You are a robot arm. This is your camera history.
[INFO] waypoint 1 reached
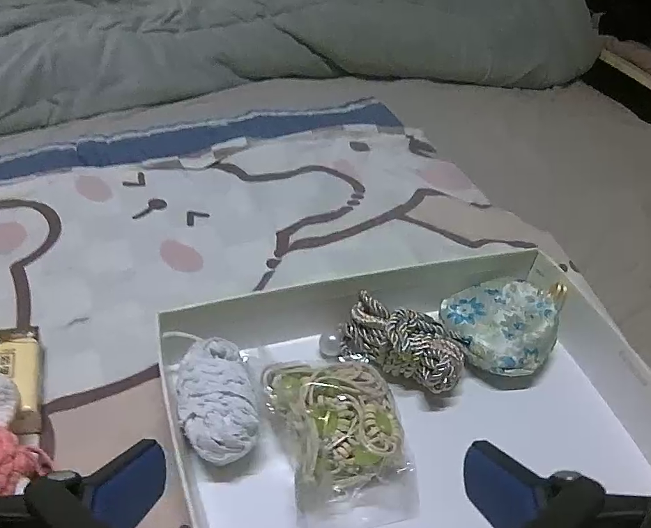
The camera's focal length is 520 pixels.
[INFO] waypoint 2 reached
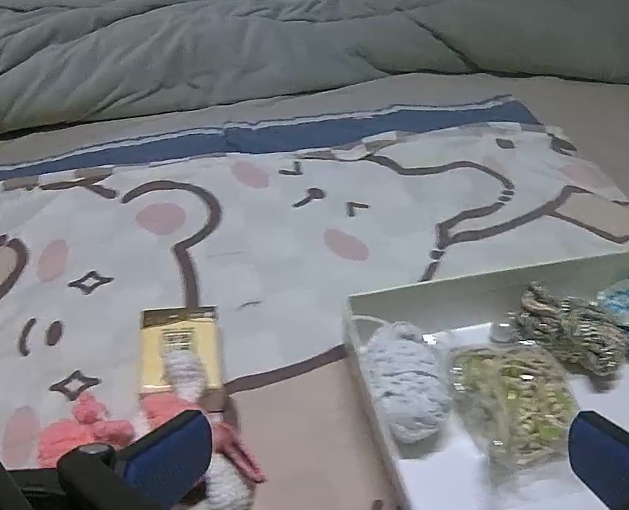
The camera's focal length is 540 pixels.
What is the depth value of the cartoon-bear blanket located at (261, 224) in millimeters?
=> 481 mm from the camera.
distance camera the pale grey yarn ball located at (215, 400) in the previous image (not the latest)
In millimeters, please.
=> The pale grey yarn ball located at (215, 400) in the previous image (not the latest) sits about 278 mm away.
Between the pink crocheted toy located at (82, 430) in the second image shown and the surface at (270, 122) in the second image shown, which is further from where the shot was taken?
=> The surface at (270, 122) in the second image shown, by depth.
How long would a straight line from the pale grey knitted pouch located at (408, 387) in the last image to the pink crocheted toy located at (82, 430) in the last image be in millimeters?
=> approx 188 mm
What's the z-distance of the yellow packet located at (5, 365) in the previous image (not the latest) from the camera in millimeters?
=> Maybe 284 mm.
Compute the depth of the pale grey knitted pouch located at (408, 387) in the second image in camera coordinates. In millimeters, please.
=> I'd say 305 mm.
